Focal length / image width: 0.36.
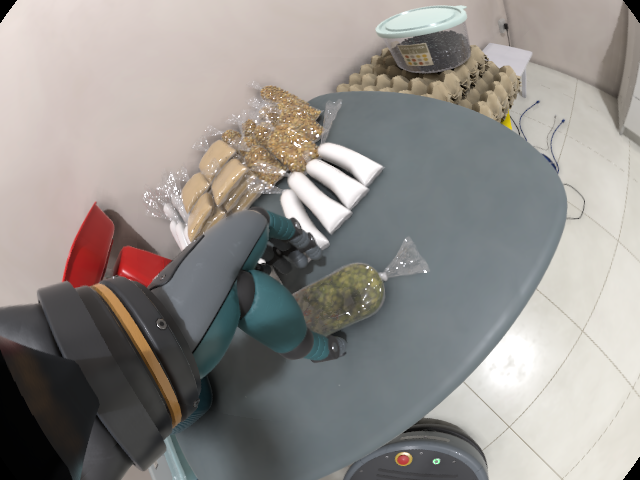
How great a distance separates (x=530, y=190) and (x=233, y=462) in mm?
475

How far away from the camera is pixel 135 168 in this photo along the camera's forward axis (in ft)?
1.221

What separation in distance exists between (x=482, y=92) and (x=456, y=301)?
1.704ft

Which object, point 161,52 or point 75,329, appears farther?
point 161,52

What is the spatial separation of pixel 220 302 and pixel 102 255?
0.383 metres

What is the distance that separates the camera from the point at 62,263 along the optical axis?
0.329 meters

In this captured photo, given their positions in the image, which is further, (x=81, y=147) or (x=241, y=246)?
(x=81, y=147)

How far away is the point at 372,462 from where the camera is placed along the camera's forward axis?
0.426 meters

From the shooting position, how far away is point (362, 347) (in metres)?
0.195

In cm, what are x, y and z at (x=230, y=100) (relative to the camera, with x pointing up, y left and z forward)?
(30.2, 19.4, 41.6)

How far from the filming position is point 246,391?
23.8cm

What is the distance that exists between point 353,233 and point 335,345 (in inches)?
5.33

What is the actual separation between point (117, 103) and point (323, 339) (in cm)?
53.8

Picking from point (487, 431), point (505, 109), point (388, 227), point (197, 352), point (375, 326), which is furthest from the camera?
point (487, 431)

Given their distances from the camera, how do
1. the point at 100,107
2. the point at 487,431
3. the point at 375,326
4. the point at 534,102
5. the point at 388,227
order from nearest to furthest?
1. the point at 375,326
2. the point at 388,227
3. the point at 100,107
4. the point at 487,431
5. the point at 534,102

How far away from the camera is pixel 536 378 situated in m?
0.421

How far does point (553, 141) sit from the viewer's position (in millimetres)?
629

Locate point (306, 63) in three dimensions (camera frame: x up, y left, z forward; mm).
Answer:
(425, 32, 448)

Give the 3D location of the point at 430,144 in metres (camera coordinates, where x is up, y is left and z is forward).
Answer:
(0.115, -0.133, 0.243)

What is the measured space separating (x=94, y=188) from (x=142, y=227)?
15.7 cm

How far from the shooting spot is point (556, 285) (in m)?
0.496

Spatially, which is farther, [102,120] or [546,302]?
[546,302]

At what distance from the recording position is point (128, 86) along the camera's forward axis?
27.2 centimetres
